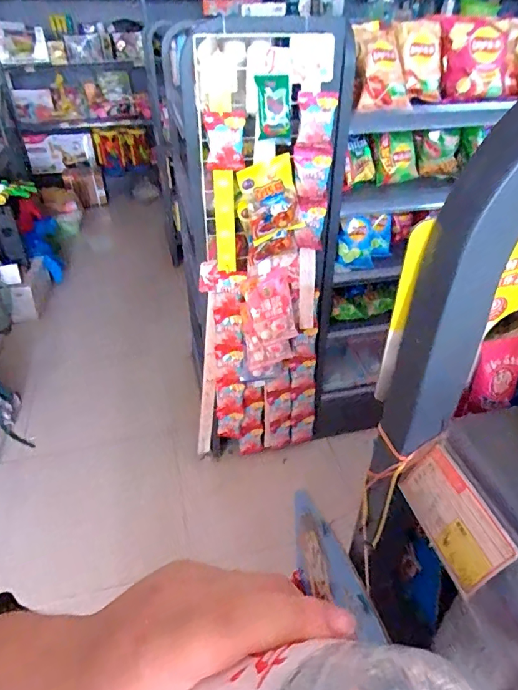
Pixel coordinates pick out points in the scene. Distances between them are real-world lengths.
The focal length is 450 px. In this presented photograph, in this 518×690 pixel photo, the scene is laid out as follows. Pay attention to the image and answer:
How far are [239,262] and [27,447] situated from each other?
1.242 m

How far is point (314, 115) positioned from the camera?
3.740 ft

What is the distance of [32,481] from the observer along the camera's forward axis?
73.57 inches

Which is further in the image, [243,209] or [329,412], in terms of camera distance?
[329,412]

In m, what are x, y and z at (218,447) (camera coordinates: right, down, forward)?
(-0.159, 0.396, 1.747)

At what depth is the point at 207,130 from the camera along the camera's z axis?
1.109 m

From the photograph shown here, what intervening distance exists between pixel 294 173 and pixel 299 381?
72.9 cm

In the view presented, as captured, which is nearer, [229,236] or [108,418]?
[229,236]

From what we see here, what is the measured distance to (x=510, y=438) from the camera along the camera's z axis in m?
0.290

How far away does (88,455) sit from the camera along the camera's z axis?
1.944 m

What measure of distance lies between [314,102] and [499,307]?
1.010 metres

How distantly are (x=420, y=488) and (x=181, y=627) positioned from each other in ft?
0.567

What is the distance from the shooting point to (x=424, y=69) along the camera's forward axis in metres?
1.341

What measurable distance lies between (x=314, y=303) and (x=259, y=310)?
9.28 inches

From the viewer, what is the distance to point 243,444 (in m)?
1.800

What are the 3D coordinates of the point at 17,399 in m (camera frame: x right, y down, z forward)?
(-1.041, 0.236, 1.943)

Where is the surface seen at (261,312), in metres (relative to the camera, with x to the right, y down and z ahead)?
(0.006, -0.096, 1.348)

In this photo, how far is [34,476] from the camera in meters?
1.874

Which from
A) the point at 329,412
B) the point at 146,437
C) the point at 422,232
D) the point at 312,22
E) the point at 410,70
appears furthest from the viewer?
the point at 146,437

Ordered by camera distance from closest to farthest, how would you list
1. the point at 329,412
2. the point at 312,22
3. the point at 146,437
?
the point at 312,22, the point at 329,412, the point at 146,437

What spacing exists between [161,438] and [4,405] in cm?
65.6

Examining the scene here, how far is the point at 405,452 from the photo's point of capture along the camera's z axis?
0.287 m

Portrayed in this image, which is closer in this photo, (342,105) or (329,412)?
(342,105)
